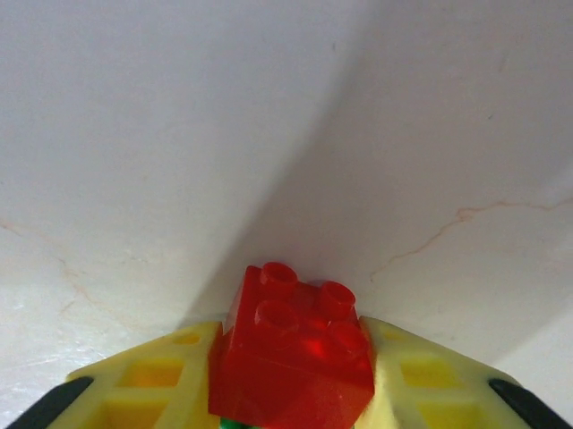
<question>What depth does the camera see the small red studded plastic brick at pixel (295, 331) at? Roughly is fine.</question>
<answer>Maybe 7cm.</answer>
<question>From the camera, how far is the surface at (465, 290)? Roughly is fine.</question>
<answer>About 10cm.</answer>
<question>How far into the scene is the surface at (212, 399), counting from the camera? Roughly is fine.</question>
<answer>Approximately 7cm.</answer>
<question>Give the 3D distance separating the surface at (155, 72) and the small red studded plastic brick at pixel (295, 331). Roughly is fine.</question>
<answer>Best guess: 6cm.</answer>
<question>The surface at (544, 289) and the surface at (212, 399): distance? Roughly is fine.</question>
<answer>That's roughly 9cm.</answer>
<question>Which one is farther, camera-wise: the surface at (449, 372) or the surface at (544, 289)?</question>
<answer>Probably the surface at (544, 289).</answer>
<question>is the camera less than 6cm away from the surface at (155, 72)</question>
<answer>no</answer>
